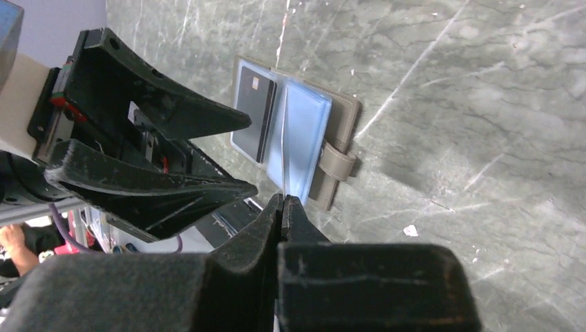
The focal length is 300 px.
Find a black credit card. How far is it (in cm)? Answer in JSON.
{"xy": [257, 90], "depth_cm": 28.9}
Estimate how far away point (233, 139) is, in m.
0.34
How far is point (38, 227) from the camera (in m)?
1.26
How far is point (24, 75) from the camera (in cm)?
15.5
